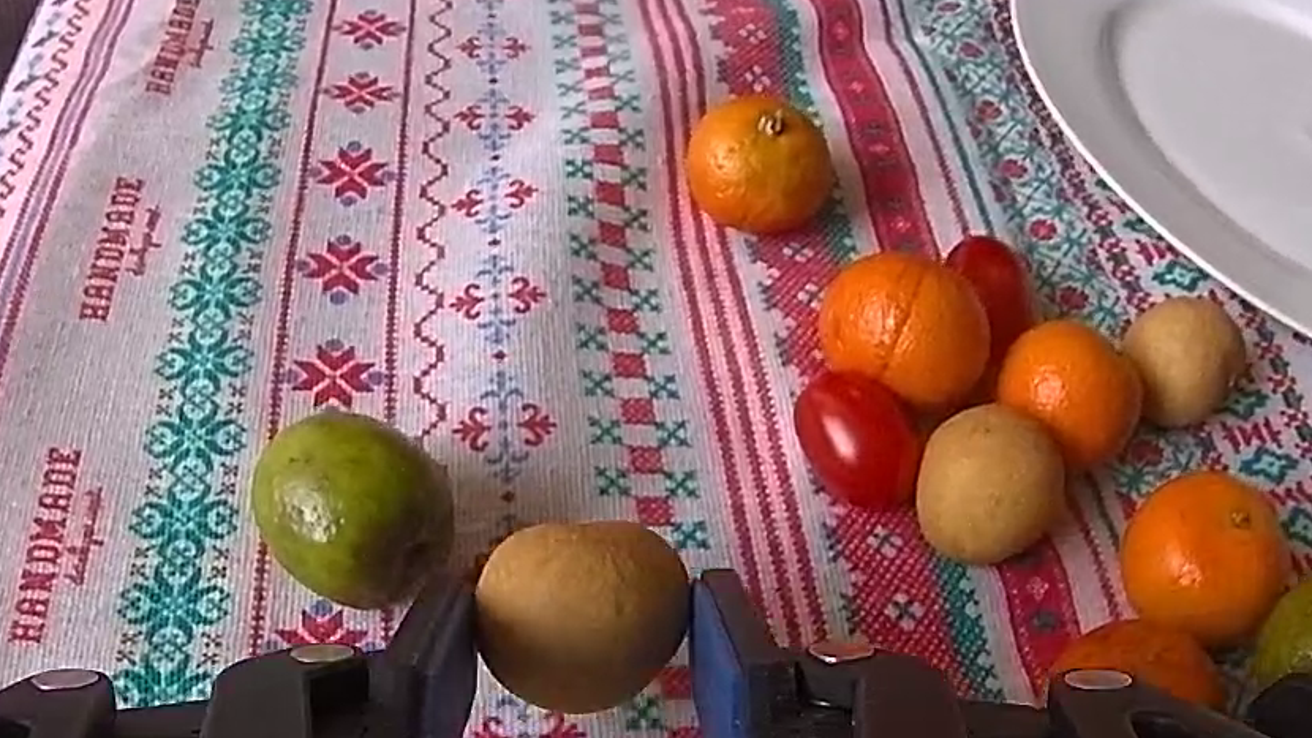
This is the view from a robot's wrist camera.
Placing a thin print of this photo face up on a lightbox and looking down, which side would the white plate @ x=1279, y=122 appear on: left or right? right
If the image were mirrored left to right before planning, on which side, right or left, would the red fruit @ x=857, y=436 appear? left
